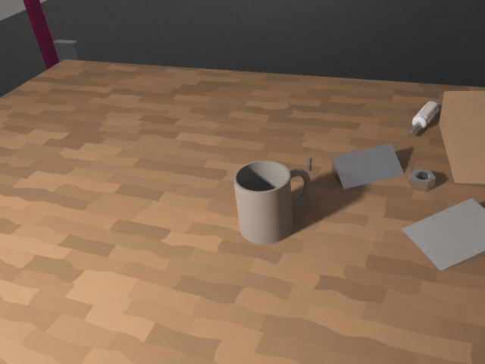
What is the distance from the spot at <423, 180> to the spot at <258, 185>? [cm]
24.1
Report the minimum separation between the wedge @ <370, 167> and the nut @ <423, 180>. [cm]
1.8
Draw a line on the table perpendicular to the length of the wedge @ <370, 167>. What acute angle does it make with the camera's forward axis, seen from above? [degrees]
15
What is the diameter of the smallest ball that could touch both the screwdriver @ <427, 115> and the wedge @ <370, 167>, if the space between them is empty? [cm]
7.3
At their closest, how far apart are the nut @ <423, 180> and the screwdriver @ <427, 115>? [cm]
11.1
